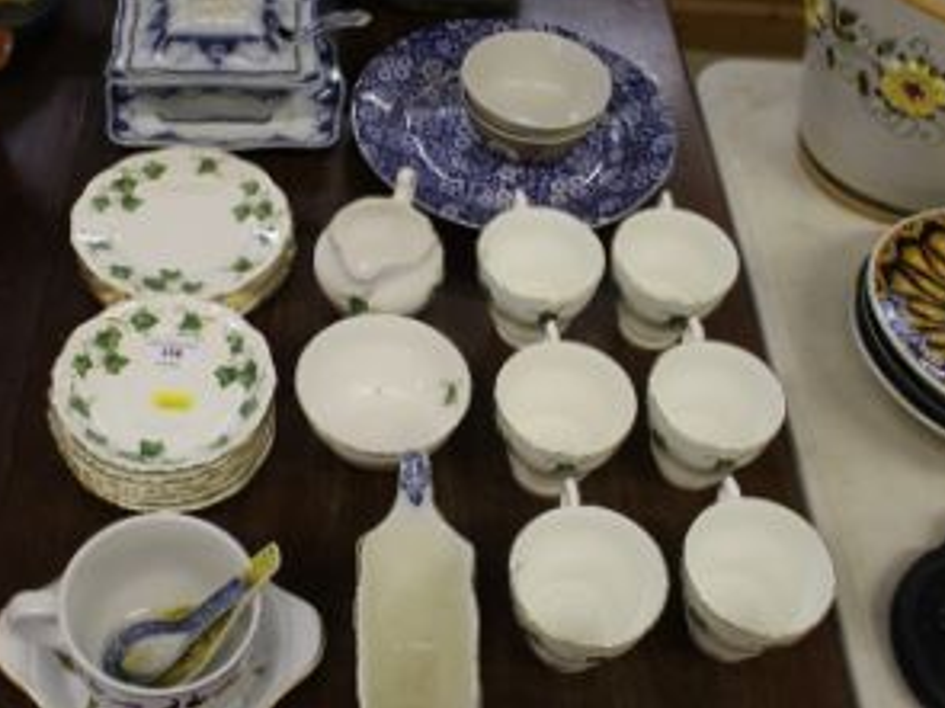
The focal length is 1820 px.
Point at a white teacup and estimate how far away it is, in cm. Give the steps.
Pixel: (136, 594)
Edges: (14, 597), (251, 648)
Apparent size = sqrt((251 - 14)^2 + (648 - 597)^2) = 242 px
True size ≈ 15.7 cm
Depth = focal length * true size / apparent size = 1820 * 15.7 / 242 = 118.1 cm
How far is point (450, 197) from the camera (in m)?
1.437
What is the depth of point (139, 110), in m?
1.494
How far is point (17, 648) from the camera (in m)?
1.173
